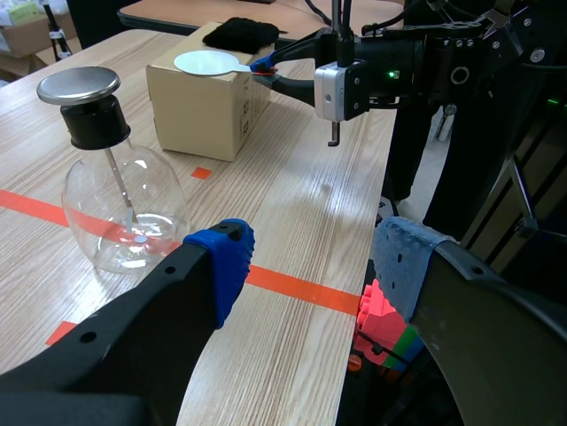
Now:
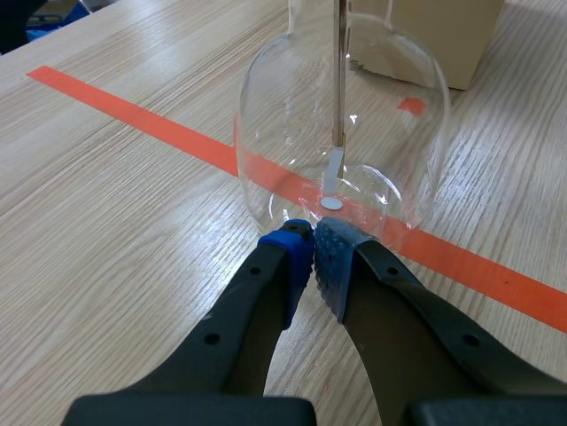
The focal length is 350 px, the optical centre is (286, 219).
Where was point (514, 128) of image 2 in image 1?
[255, 183]
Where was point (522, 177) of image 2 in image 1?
[253, 211]
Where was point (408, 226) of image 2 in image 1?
hidden
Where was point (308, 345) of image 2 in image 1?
hidden
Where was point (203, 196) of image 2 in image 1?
[55, 246]
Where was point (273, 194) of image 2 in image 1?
[101, 240]
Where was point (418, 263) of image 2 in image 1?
hidden
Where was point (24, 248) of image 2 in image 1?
out of view
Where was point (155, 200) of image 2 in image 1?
[19, 252]
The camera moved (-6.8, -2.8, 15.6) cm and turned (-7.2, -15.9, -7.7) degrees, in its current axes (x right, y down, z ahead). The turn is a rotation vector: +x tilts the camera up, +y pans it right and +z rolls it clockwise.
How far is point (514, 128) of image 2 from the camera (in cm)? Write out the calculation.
Match in image 1: (255, 183)
Lens distortion: small
Corrected for the turn = (255, 183) rotated by (7.2, 15.9, 7.7) degrees = (362, 139)
Shift in x = 362 - 514 = -152 px
Pixels from centre = 362 - 286 = 76 px
Depth = (focal length × move right - pixels from centre × move ahead) / shift = (350 × (-6.8) - 76 × 15.6) / (-152) = (-2380 - 1185.6) / (-152) = -3565.6 / (-152) = 23.5 cm
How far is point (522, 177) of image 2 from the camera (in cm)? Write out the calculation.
Match in image 1: (253, 211)
Lens distortion: small
Corrected for the turn = (253, 211) rotated by (7.2, 15.9, 7.7) degrees = (355, 168)
Shift in x = 355 - 522 = -167 px
Pixels from centre = 355 - 286 = 69 px
Depth = (focal length × move right - pixels from centre × move ahead) / shift = (350 × (-6.8) - 69 × 15.6) / (-167) = (-2380 - 1076.4) / (-167) = -3456.4 / (-167) = 20.7 cm
